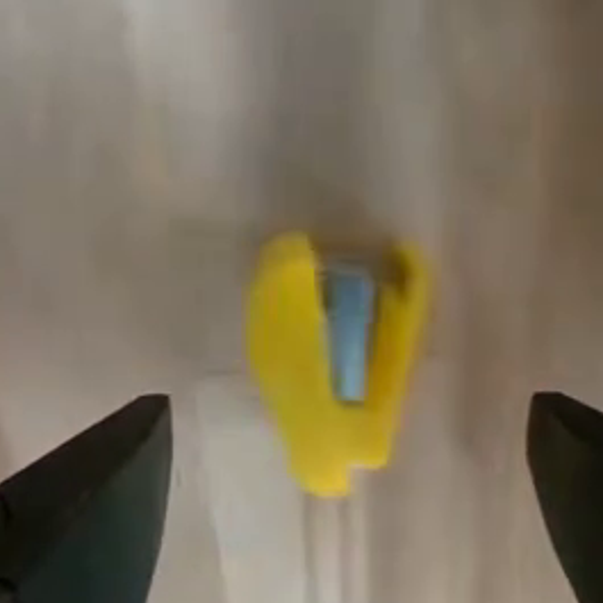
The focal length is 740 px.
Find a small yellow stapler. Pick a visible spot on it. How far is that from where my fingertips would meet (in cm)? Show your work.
Where the fingertips would meet: pixel (363, 422), depth ≈ 10.9 cm
Small yellow stapler: pixel (335, 308), depth ≈ 10.6 cm
Ahead = object depth - fingertip depth = 10.6 - 10.9 = -0.3 cm
Right of the fingertips ≈ -0.4 cm
Down from the fingertips ≈ -1.7 cm
Distance = √(ahead² + right² + down²) = √((-0.3)² + (-0.4)² + (-1.7)²) = 1.8 cm
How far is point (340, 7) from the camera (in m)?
0.103
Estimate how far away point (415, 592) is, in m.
0.141
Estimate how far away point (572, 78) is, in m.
0.106
